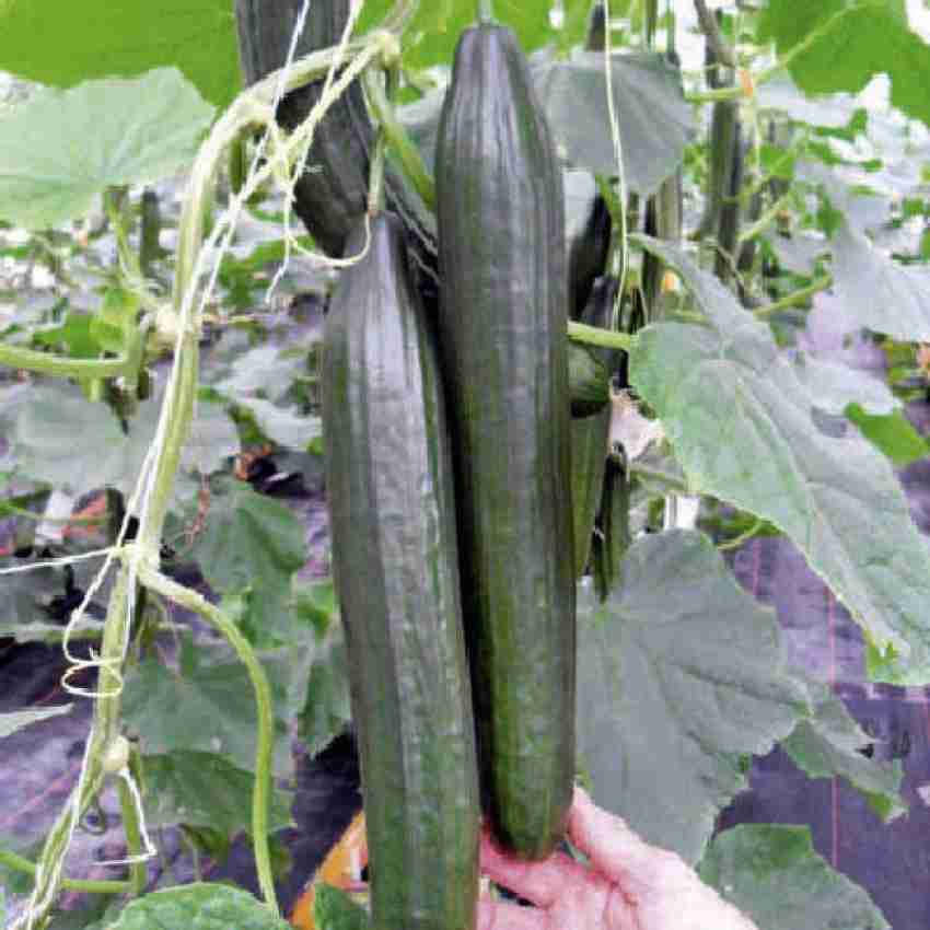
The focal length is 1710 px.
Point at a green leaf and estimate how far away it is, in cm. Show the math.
Position in the image: (678, 688)
Endpoints: (672, 846), (682, 531)
Apparent size = √((682 − 672)² + (846 − 531)²) = 315 px
Physical size ≈ 15.4 cm
Distance = focal length × physical size ÷ apparent size = 1710 × 15.4 ÷ 315 = 83.6 cm
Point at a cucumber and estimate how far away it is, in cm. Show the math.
Position in the image: (508, 430)
Endpoints: (488, 23), (534, 857)
Apparent size = √((534 − 488)² + (857 − 23)²) = 835 px
Physical size ≈ 33.1 cm
Distance = focal length × physical size ÷ apparent size = 1710 × 33.1 ÷ 835 = 67.8 cm
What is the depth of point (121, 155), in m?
0.766
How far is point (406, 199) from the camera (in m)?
0.704
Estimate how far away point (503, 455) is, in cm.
67.7
